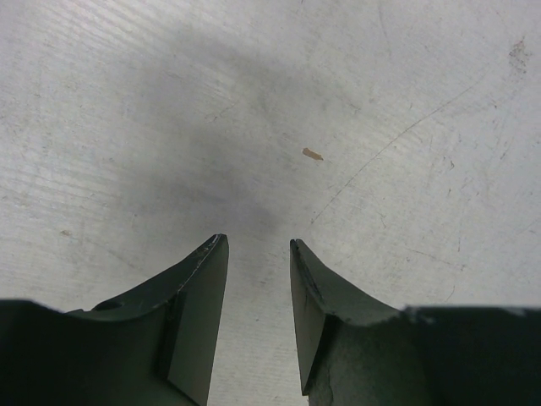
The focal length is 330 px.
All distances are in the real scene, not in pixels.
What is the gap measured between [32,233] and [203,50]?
111 millimetres

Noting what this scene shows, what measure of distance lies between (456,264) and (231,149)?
0.18 m

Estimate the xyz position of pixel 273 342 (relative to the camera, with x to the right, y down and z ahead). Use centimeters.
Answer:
(0.3, 8.6, 21.0)

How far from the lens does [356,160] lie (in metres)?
0.18

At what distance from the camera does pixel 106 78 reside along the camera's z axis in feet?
0.44

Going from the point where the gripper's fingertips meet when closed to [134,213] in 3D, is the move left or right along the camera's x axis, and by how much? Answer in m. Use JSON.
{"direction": "left", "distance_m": 0.058}

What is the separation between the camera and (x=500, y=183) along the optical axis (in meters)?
0.21

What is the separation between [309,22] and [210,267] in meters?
0.12

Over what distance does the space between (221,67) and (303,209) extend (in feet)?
0.27

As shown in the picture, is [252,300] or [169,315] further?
[252,300]

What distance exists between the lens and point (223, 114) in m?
0.15

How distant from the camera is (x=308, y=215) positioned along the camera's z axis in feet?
0.60

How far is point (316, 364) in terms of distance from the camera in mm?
68

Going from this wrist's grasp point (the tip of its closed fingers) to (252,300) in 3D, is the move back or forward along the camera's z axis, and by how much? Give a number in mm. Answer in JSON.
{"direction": "forward", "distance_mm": 44}

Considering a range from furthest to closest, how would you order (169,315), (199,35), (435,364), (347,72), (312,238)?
(312,238) → (347,72) → (199,35) → (169,315) → (435,364)

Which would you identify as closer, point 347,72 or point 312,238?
point 347,72

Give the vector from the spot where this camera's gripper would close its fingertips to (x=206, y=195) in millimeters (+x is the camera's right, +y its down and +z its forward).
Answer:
(-25, -22, 14)

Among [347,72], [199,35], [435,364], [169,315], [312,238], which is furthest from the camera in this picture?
[312,238]

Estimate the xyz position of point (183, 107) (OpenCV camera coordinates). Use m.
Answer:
(-0.038, -0.043, 0.146)

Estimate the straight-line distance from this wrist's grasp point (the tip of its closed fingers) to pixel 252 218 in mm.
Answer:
27

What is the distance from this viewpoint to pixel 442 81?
0.573 feet

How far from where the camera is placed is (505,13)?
170 millimetres

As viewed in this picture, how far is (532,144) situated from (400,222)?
99mm

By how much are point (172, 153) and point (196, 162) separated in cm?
1.2

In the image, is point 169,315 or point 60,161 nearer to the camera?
point 169,315

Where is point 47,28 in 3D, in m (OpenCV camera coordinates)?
(-0.083, -0.067, 0.123)

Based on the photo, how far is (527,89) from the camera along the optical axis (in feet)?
0.63
